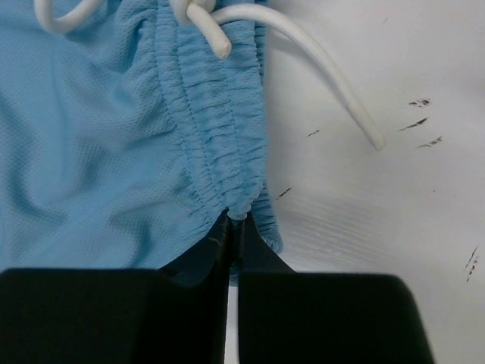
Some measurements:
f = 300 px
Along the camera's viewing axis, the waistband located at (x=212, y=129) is 143 millimetres out.
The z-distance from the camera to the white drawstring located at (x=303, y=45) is 143 millimetres.
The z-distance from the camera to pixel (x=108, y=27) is 142 millimetres.
